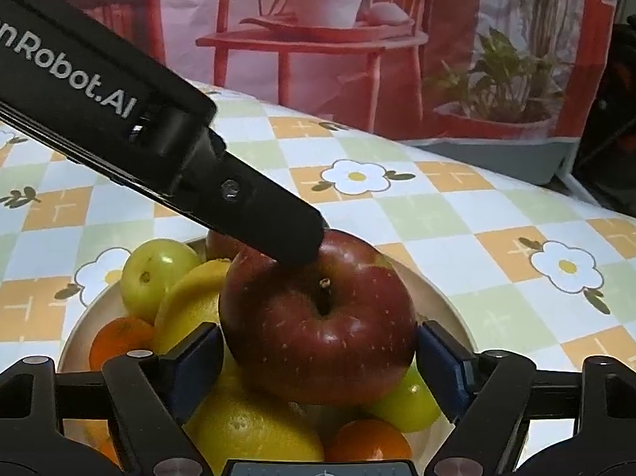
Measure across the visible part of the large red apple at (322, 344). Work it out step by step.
Real size ≈ 4.1 cm
Endpoints: (307, 265), (335, 405)
Size in pixels = √((335 − 307)² + (405 − 265)²) = 143 px
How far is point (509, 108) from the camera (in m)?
1.050
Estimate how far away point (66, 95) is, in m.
0.066
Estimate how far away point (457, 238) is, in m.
0.324
